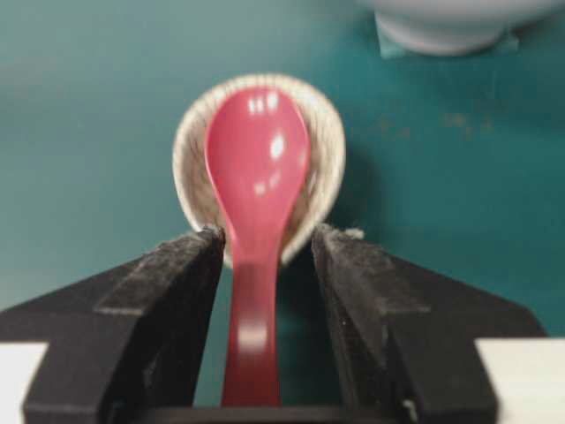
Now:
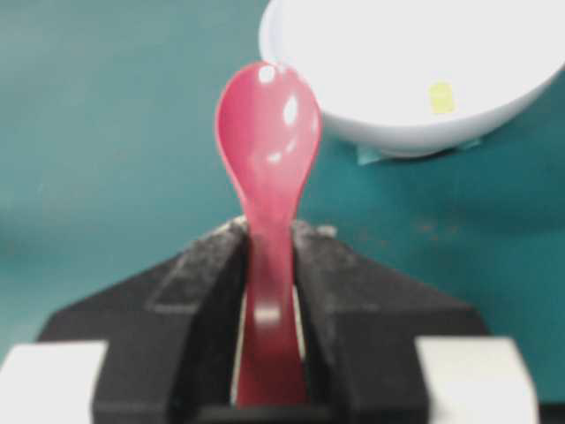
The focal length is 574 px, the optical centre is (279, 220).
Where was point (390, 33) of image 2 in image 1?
out of view
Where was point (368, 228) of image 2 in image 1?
[389, 118]
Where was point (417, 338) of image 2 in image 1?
on the gripper
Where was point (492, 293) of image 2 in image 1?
[529, 190]
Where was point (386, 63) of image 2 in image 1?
out of view
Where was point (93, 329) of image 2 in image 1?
on the gripper
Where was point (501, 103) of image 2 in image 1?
out of view
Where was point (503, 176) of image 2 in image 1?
[543, 77]
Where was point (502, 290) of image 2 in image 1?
[541, 187]
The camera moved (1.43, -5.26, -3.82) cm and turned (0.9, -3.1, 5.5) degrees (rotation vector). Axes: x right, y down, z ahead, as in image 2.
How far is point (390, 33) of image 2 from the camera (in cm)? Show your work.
Same point in image 1: out of view, so can't triangulate
Depth ≈ 35.9 cm
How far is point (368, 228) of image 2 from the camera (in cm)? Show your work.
Same point in image 1: (389, 118)
Lens distortion: small
Without the rotation = (389, 118) rotated by (-0.9, 3.1, -5.5) degrees = (411, 115)
Shift in y = 115 - 228 = -113 px
Pixels from centre = 115 - 220 = -105 px
Depth = (focal length · move down - pixels from centre · move ahead) / shift = (574 · (-5.26) - (-105) · (-3.82)) / (-113) = (-3019.24 - 401.1) / (-113) = -3420.34 / (-113) = 30.3 cm
